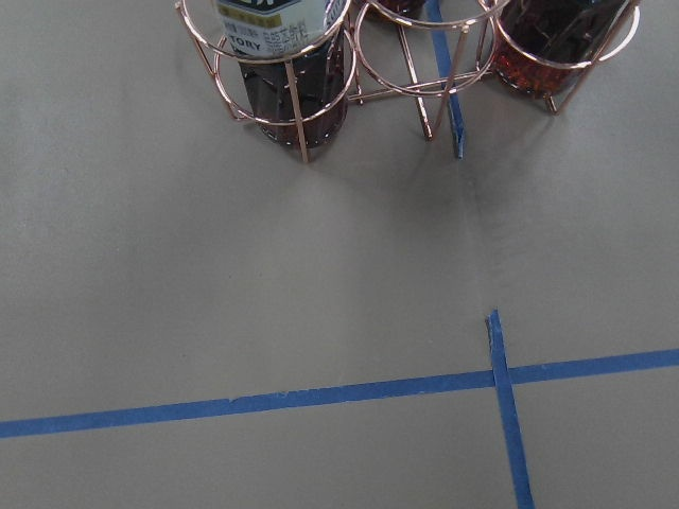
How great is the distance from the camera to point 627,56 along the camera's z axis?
0.356m

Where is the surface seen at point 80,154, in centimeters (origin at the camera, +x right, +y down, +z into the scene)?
(-18.9, -7.5, 35.9)

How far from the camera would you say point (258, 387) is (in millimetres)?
309

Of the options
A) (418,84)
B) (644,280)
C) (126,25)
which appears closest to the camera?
(644,280)

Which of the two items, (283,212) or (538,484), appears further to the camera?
(283,212)

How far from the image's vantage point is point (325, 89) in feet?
0.941

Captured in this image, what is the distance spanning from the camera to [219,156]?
352mm

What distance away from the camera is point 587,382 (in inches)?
11.79

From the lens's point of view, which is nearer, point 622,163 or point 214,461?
point 214,461

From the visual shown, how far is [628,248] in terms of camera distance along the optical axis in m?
0.319

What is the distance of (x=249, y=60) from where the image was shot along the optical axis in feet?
0.806

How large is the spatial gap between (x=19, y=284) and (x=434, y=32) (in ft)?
1.137

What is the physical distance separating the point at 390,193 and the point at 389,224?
22mm

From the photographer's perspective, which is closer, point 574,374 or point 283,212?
point 574,374

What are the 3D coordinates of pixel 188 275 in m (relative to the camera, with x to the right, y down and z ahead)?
(-0.101, 0.012, 0.330)

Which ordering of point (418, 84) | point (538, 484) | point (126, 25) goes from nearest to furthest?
point (538, 484) → point (418, 84) → point (126, 25)

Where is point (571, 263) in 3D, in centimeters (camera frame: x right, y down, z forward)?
(15.0, 0.4, 31.9)

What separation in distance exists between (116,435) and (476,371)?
228 millimetres

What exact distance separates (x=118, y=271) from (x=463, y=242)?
233mm

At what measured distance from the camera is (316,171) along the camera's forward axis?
13.61 inches

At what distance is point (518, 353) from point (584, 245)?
85mm

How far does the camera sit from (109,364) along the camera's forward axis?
0.318m

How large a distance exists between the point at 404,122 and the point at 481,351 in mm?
167
